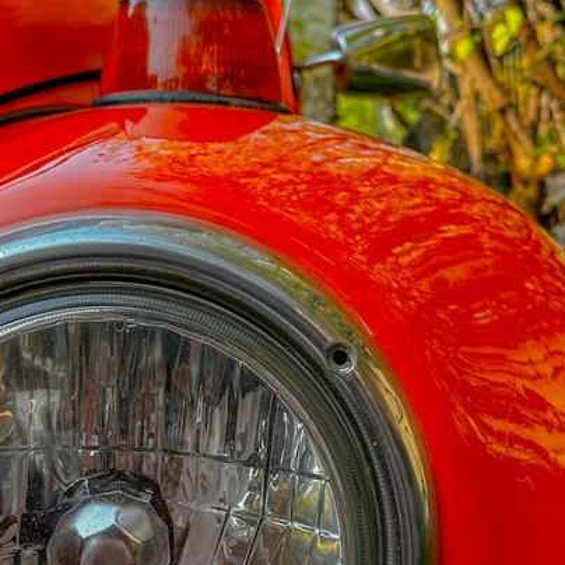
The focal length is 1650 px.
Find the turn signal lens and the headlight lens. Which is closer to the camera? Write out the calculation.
Turn signal lens: at (193, 49), depth ≈ 69.8 cm
Headlight lens: at (98, 558), depth ≈ 51.9 cm
Depths: 51.9 < 69.8
Answer: headlight lens
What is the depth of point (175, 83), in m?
0.691
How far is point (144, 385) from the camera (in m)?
0.528
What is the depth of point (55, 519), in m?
0.523
